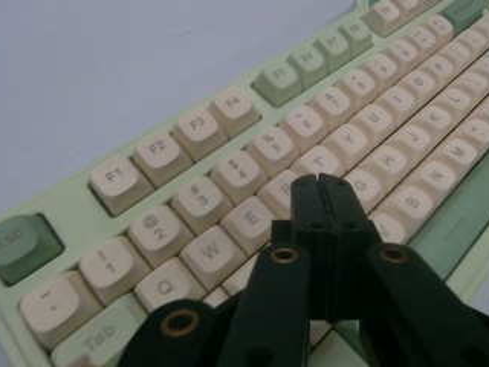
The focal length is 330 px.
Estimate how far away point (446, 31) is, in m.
0.191
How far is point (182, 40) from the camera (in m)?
0.228
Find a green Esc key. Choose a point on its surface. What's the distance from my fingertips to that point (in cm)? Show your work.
Where the fingertips would meet: pixel (311, 205), depth ~ 11.4 cm
Green Esc key: pixel (20, 243), depth ~ 10.9 cm
Forward = object depth - fingertip depth = 10.9 - 11.4 = -0.5 cm
Right of the fingertips ~ -9.7 cm
Down from the fingertips ~ 1.2 cm
Straight-line distance = sqrt(forward**2 + right**2 + down**2) = sqrt((-0.5)**2 + (-9.7)**2 + 1.2**2) = 9.8 cm
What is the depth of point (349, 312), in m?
0.075
